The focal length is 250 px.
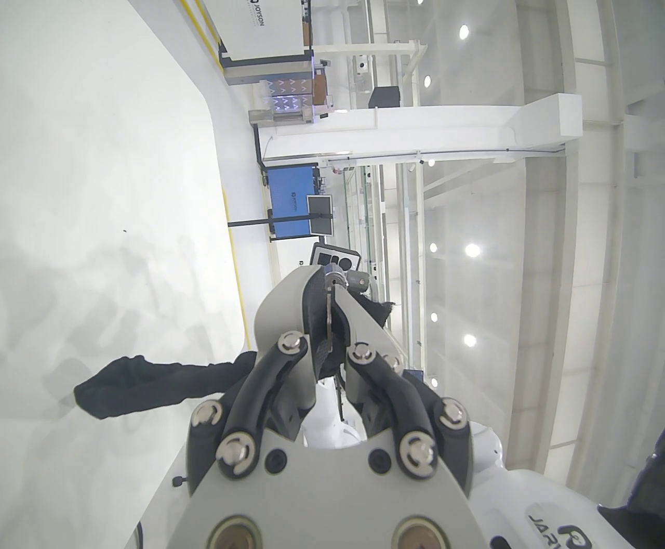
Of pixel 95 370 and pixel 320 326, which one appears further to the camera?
pixel 95 370

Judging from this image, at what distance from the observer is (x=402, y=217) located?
513.5 cm

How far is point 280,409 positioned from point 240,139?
13.039 ft

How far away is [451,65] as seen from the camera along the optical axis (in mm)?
3955

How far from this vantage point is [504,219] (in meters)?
3.902

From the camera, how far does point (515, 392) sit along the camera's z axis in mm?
3995

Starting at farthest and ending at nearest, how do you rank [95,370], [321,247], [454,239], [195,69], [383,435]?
[454,239], [195,69], [321,247], [95,370], [383,435]

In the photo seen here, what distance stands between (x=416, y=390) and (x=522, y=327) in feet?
16.306

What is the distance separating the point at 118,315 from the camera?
248 millimetres

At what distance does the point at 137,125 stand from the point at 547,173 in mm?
5139

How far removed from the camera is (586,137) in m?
3.223

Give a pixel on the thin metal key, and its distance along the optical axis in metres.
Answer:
[329, 315], 0.123 metres

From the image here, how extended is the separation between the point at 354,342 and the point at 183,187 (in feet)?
1.475

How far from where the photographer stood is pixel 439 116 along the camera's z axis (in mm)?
3670

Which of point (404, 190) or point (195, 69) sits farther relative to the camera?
point (404, 190)

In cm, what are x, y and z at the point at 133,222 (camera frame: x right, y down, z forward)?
(-23.1, -7.4, 28.4)

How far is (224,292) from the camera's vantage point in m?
0.550

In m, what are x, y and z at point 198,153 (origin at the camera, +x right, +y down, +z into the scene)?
(-0.258, -0.261, 0.482)
